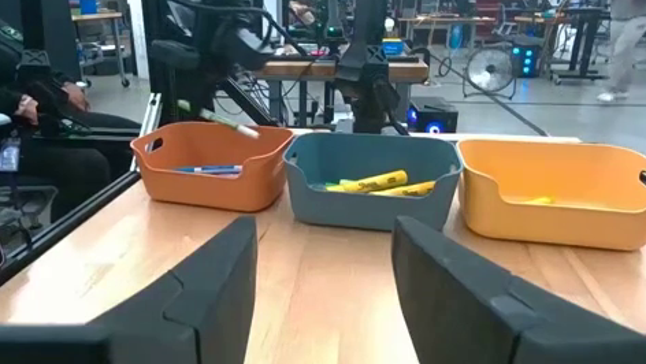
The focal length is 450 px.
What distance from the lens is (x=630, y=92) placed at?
4010mm

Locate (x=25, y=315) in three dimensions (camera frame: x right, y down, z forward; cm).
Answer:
(-26.2, 11.8, 36.8)

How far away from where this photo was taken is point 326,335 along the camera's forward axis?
369 mm

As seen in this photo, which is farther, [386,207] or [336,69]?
[336,69]

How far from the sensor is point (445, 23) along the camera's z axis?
3.750 m

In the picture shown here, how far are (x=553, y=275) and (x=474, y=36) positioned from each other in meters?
3.736

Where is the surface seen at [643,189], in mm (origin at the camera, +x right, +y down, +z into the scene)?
(359, 8, 528)

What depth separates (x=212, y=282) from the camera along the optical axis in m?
0.071

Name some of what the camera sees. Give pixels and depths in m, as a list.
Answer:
- marker (236, 126): 0.669 m

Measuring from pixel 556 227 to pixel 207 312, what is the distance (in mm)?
517

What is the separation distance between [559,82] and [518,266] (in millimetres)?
4489

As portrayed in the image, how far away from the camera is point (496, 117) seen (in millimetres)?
3369

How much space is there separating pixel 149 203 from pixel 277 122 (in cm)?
28.1

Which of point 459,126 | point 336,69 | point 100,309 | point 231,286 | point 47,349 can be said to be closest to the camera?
point 47,349

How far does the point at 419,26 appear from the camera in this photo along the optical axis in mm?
3695

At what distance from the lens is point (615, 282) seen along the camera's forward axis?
454mm

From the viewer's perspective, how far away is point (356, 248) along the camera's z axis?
1.631 feet

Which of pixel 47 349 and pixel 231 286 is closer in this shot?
pixel 47 349
